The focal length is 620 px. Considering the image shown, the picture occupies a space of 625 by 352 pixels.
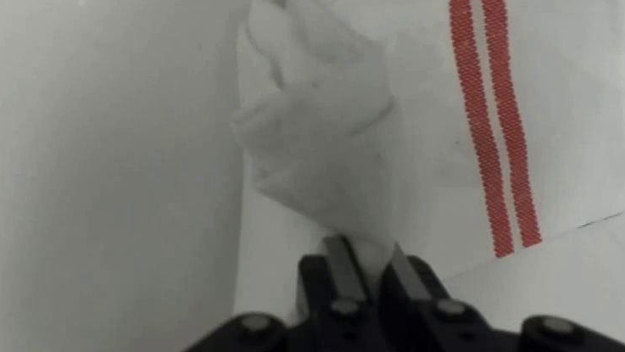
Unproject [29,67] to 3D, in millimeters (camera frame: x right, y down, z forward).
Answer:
(-105, -40, 223)

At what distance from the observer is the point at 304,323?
13.1cm

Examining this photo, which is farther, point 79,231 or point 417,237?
point 417,237

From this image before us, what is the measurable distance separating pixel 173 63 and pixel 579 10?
0.175 m

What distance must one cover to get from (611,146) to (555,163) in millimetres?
31

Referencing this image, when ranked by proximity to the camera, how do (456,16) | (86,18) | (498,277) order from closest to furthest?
(86,18)
(456,16)
(498,277)

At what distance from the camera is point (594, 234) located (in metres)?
0.316

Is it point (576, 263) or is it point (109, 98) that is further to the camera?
point (576, 263)

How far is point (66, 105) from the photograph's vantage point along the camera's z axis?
229 millimetres

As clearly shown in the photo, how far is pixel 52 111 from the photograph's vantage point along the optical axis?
227 millimetres

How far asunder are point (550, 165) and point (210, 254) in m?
0.154

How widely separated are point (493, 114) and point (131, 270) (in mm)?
165

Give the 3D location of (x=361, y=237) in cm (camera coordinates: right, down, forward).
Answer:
(1.3, 1.7, 17.2)

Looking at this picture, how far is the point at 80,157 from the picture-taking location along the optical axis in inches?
9.16

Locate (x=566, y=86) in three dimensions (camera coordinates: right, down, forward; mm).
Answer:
(109, -38, 285)

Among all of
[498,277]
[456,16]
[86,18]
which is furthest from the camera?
[498,277]

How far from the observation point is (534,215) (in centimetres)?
28.9

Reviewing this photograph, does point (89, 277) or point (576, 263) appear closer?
point (89, 277)

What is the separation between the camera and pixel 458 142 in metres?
0.272

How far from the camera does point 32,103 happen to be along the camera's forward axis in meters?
0.224

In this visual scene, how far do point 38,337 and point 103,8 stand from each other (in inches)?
5.13

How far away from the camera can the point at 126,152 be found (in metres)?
0.238
